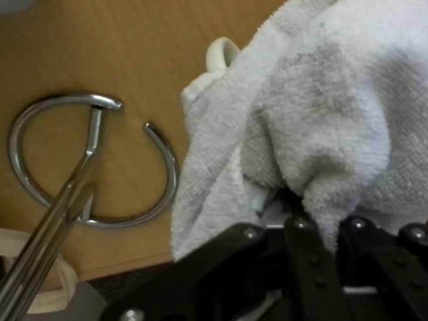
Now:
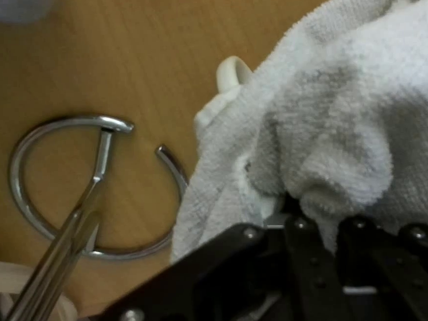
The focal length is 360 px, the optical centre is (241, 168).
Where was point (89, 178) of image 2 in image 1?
[82, 152]
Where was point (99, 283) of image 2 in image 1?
[95, 249]
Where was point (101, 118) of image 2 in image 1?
[91, 96]
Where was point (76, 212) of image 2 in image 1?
[70, 183]
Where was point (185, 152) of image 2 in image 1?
[171, 128]
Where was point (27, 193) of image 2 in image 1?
[25, 166]
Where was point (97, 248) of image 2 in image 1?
[92, 216]
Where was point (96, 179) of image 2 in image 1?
[89, 153]
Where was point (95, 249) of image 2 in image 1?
[91, 218]
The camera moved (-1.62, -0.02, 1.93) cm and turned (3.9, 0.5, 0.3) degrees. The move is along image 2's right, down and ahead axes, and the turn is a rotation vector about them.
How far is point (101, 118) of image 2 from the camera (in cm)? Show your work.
Match in image 1: (91, 96)
Lens distortion: small
Corrected for the turn = (91, 96) rotated by (-3.9, -0.5, -0.3) degrees = (89, 122)
Parallax in x = 89 − 101 = -12 px
Pixels from centre = 89 − 241 = -152 px
Depth = (focal length × move right − pixels from centre × move ahead) ÷ parallax = (360 × (-1.62) − (-152) × 1.93) ÷ (-12) = (-583.2 − (-293.36)) ÷ (-12) = -289.84 ÷ (-12) = 24.2 cm
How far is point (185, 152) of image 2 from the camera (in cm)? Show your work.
Match in image 1: (171, 128)
Lens distortion: small
Corrected for the turn = (171, 128) rotated by (-3.9, -0.5, -0.3) degrees = (168, 153)
Parallax in x = 168 − 185 = -17 px
Pixels from centre = 168 − 241 = -73 px
Depth = (focal length × move right − pixels from centre × move ahead) ÷ parallax = (360 × (-1.62) − (-73) × 1.93) ÷ (-17) = (-583.2 − (-140.89)) ÷ (-17) = -442.31 ÷ (-17) = 26.0 cm
